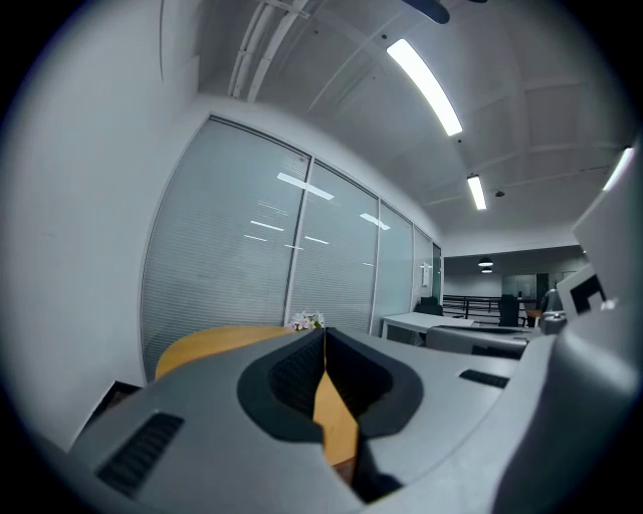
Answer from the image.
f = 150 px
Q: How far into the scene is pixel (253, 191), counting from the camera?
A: 0.95 m.
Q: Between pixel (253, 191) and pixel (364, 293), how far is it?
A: 1.35 m.
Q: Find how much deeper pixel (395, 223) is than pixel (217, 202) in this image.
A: 1.11 m.
